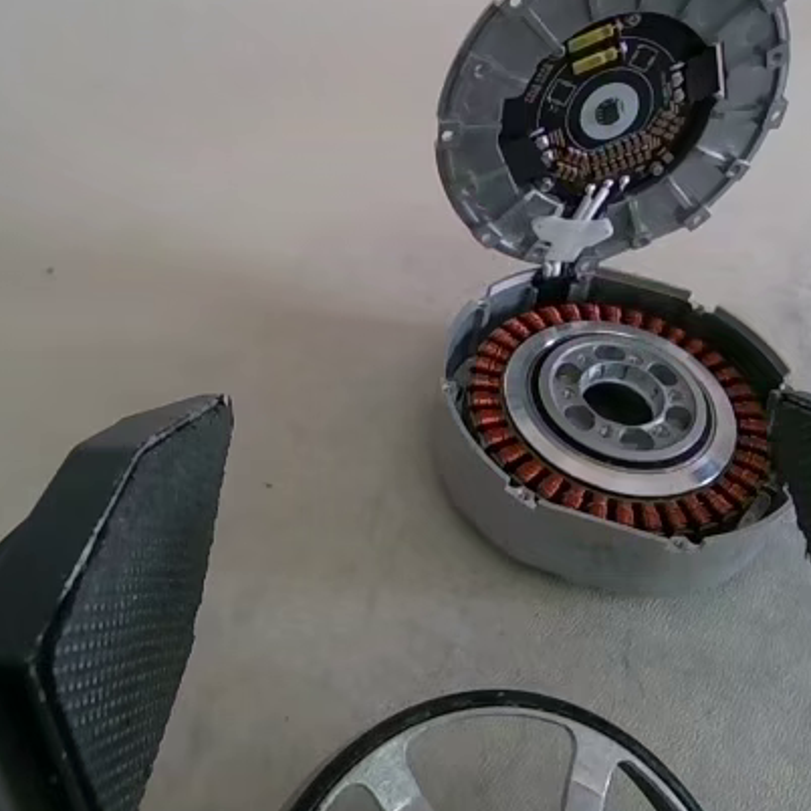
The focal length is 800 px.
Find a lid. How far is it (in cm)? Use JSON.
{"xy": [610, 97], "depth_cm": 17.7}
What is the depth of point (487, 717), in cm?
15.4
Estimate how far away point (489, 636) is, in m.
0.17
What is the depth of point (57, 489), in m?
0.07
